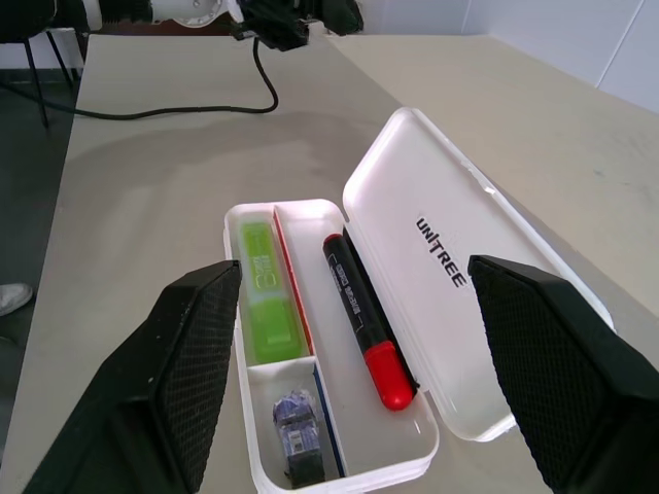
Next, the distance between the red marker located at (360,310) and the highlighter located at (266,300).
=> 56 mm
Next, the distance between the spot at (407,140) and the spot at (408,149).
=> 6 mm
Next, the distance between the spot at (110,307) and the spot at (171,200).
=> 108 mm
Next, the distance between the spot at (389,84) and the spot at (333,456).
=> 492 mm
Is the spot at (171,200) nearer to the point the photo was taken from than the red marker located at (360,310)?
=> no
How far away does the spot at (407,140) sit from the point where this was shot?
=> 261 mm
